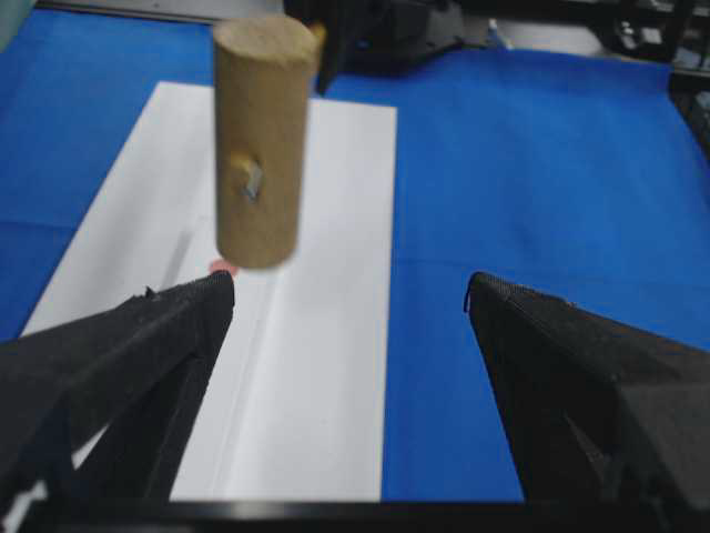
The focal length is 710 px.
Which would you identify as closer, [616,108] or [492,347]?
[492,347]

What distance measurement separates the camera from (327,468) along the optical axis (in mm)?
380

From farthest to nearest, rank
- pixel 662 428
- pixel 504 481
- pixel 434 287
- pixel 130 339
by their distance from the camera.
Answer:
pixel 434 287 → pixel 504 481 → pixel 130 339 → pixel 662 428

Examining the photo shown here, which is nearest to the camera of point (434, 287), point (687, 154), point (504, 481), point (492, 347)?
point (492, 347)

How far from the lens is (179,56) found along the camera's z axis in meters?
0.695

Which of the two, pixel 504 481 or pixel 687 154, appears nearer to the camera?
pixel 504 481

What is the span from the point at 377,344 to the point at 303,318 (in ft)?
0.169

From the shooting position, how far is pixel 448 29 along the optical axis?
0.753m

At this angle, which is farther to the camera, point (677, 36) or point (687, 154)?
point (677, 36)

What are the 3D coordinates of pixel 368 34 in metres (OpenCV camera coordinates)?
(0.026, -0.231, 0.716)

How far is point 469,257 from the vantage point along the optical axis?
51.7 centimetres

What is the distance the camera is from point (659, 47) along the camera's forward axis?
80.1 centimetres

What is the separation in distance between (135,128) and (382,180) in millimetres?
215

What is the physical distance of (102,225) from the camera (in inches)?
19.89

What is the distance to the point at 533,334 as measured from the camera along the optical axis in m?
0.121

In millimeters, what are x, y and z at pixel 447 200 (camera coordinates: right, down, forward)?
(83, -50, 564)

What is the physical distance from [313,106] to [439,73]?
14.9 centimetres

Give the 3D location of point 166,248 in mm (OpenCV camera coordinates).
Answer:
(-124, -10, 494)

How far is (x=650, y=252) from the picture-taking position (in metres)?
0.535

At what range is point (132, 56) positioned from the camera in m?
0.689

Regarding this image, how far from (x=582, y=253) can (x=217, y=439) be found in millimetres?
308

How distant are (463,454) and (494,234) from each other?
0.646 ft

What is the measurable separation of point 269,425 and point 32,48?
49.2cm
